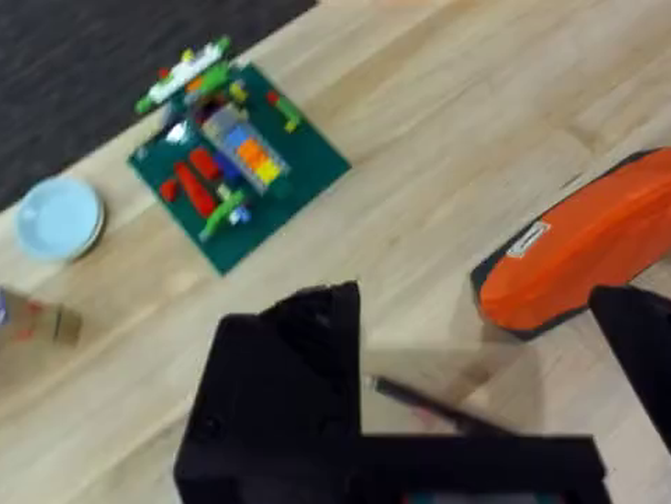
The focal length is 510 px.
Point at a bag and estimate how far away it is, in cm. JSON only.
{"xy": [610, 230], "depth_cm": 36.4}
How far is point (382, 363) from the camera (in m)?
0.443
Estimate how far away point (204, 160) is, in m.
0.478
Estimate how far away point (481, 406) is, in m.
0.429
